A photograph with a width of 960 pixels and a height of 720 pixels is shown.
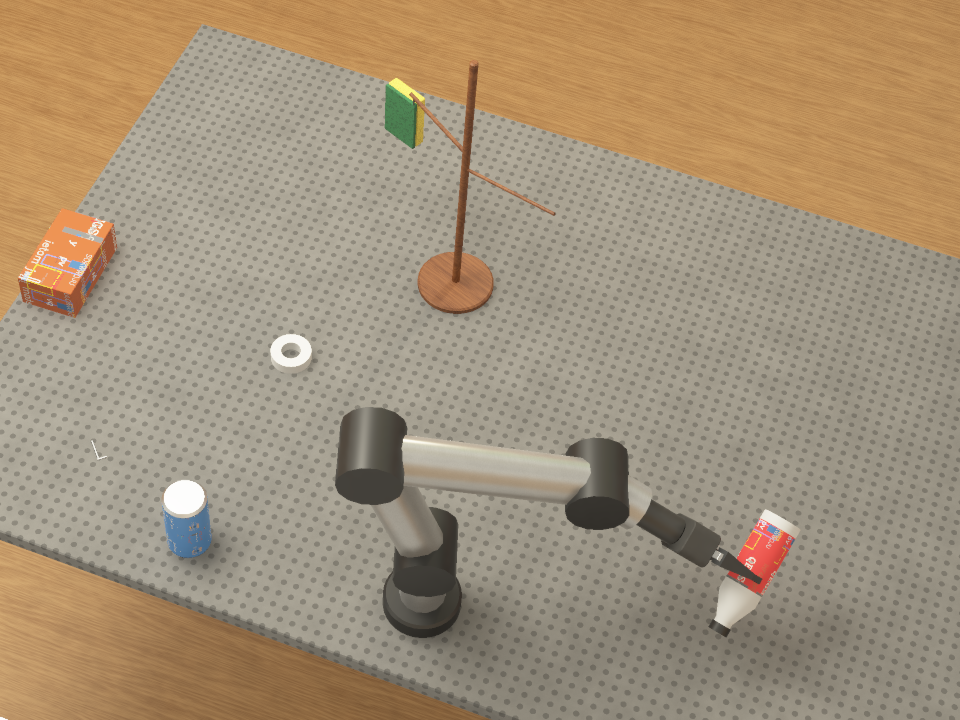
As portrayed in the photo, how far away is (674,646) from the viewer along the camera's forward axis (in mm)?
2693

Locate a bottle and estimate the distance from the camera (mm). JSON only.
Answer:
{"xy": [760, 563], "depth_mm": 2584}

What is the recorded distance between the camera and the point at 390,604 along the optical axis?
2.665 m

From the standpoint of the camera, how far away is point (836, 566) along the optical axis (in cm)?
279.3

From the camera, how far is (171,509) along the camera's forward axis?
263.6cm

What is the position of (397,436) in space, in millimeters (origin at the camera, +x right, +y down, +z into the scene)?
(-108, 100, 2379)

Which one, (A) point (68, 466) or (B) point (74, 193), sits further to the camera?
(B) point (74, 193)

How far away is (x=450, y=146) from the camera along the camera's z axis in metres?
3.262

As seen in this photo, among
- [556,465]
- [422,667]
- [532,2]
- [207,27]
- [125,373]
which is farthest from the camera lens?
[532,2]

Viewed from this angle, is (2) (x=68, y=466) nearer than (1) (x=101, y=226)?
Yes

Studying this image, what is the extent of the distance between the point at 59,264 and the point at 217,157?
0.387 meters

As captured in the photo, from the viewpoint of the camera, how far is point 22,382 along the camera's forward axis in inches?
114.14

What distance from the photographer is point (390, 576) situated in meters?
2.693

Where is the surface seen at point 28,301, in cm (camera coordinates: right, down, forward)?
(-74.0, -9.6, 298.7)

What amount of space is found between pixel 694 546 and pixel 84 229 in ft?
3.818

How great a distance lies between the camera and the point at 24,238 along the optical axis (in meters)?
4.292

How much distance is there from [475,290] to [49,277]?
696 millimetres

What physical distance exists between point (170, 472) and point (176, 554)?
0.495 ft
